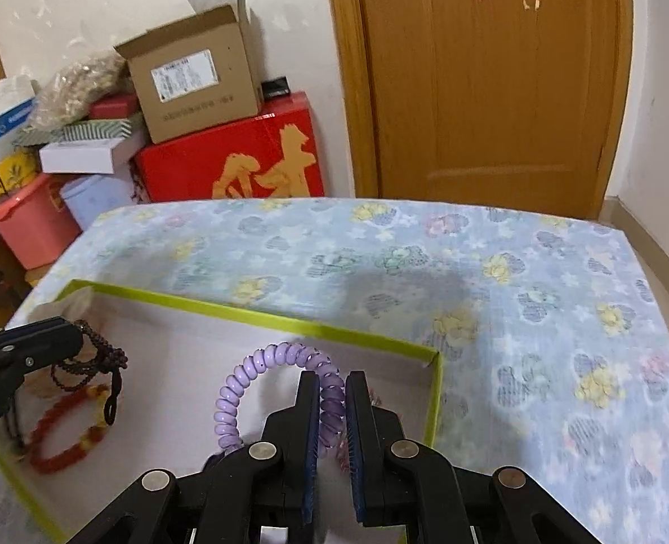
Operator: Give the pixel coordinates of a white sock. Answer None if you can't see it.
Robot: None
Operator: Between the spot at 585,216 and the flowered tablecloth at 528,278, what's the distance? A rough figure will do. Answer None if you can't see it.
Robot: 116 cm
